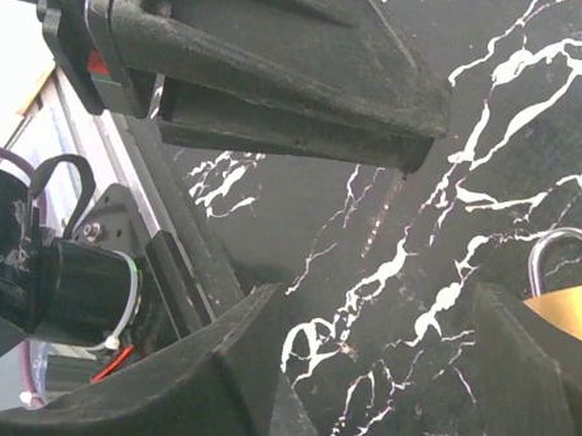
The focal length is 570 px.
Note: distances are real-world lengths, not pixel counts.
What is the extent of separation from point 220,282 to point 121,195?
135mm

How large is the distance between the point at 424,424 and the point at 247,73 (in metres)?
0.167

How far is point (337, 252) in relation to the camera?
290 mm

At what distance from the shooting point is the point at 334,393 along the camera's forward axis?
26.4 centimetres

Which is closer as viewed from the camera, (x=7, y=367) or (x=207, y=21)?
(x=207, y=21)

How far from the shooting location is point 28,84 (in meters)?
0.608

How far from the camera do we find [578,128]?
22.1 centimetres

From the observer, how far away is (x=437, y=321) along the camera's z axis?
0.239 m

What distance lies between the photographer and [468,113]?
0.261 meters

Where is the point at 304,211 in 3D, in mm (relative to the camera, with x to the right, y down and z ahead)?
(9, -4, 314)

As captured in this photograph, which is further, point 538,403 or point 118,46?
point 118,46

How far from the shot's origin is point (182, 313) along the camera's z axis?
1.176 feet

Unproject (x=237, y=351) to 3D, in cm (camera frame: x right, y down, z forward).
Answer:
(-0.9, 2.4, 10.4)

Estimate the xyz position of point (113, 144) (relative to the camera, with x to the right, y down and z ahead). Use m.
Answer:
(-0.140, -0.059, 0.486)

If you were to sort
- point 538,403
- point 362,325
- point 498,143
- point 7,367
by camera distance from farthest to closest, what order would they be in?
point 7,367, point 362,325, point 498,143, point 538,403

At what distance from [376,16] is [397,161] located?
0.047 metres

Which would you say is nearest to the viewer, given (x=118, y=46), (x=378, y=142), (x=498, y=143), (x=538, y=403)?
(x=538, y=403)

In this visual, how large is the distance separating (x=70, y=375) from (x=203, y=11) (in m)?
0.340

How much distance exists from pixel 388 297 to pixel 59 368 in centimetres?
26.2

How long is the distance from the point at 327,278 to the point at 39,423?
244 millimetres

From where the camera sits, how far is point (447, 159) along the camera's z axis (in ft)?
0.855

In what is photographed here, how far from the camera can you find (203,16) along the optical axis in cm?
13.3

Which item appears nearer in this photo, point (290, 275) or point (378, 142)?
point (378, 142)
